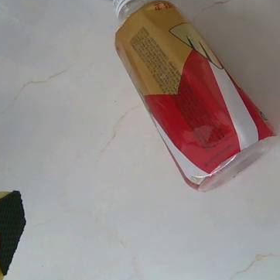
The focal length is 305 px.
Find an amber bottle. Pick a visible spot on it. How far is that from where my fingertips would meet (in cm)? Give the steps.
Where the fingertips would meet: at (171, 208), depth ~ 9.4 cm
Amber bottle: at (192, 107), depth ~ 19.4 cm
Forward = object depth - fingertip depth = 19.4 - 9.4 = 10.0 cm
Right of the fingertips ~ 1.5 cm
Down from the fingertips ~ -2.9 cm
Total distance = sqrt(forward**2 + right**2 + down**2) = sqrt(10.0**2 + 1.5**2 + (-2.9)**2) = 10.5 cm
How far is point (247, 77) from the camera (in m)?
0.248
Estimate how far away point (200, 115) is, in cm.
18.9
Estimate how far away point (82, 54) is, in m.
0.341
